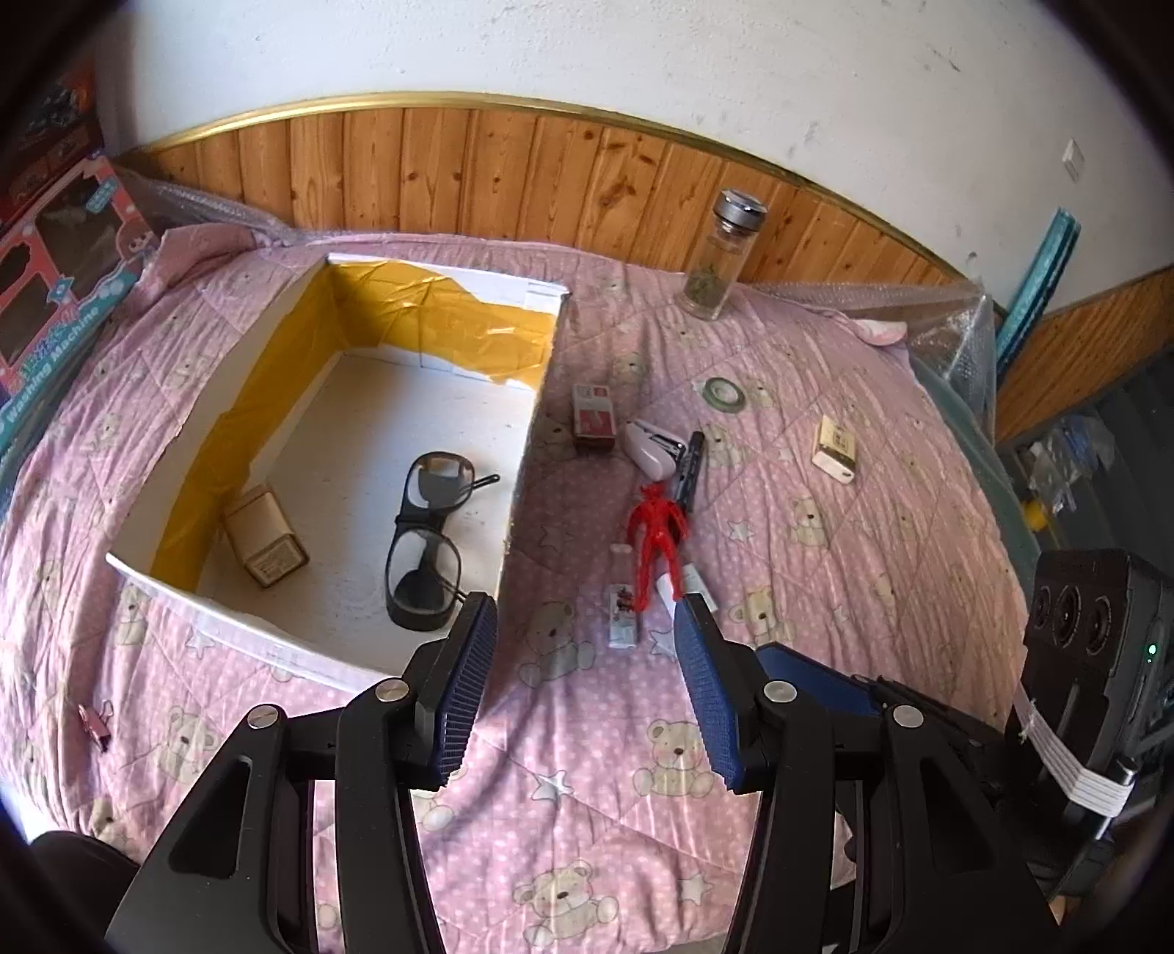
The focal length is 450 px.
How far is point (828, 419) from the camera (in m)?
0.488
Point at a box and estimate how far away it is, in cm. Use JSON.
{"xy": [416, 410], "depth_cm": 39.0}
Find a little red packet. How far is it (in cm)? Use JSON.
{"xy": [593, 416], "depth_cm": 41.0}
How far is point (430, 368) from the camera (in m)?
0.422
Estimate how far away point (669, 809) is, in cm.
24.3
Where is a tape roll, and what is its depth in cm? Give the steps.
Position in the image: (723, 394)
Opposite edges: (703, 385), (745, 406)
Size in pixels = √((745 − 703)² + (406 − 385)²) = 47 px
Physical size ≈ 5.3 cm
Distance from the camera = focal length × physical size / size in pixels = 450 × 5.3 / 47 = 50.7 cm
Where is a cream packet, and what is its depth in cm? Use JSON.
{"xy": [837, 448], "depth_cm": 45.9}
